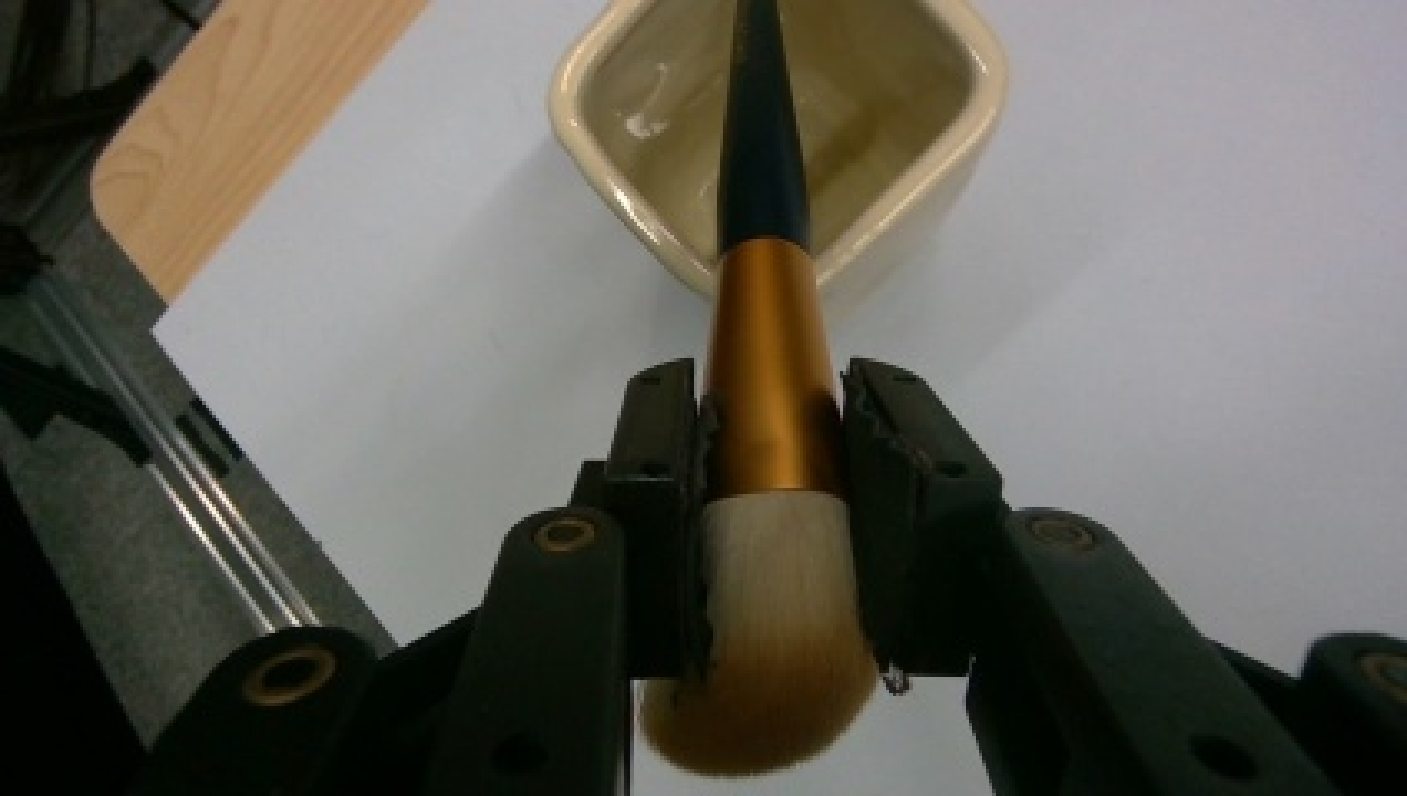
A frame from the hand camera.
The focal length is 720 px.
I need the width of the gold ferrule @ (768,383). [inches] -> Something like 0.7 inches.
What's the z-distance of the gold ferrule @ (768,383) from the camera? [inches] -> The camera is 3.9 inches from the gold ferrule @ (768,383).
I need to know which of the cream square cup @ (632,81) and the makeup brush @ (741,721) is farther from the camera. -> The cream square cup is the farther one.
